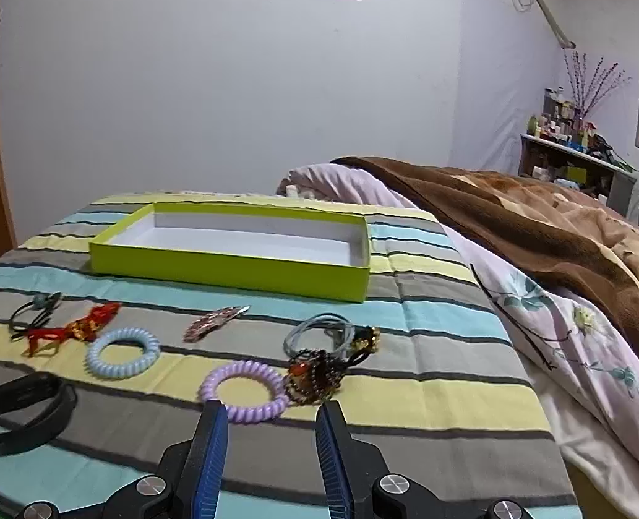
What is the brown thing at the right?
It is a brown blanket lying in a heap on the bed.

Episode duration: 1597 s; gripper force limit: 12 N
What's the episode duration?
1597 s

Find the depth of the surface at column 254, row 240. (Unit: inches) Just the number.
17.3

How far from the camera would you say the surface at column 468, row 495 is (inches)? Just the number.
6.2

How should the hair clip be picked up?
Gently, gripping it across its narrow sides

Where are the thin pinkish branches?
Above the small shelf in the corner

